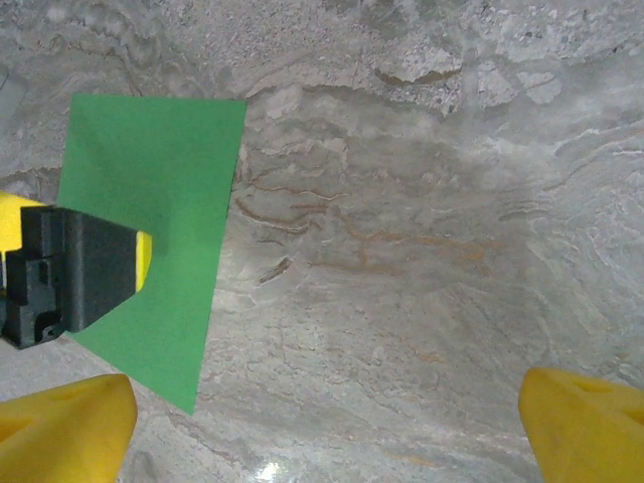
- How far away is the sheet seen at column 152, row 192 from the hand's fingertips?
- Distance is 0.224 metres.
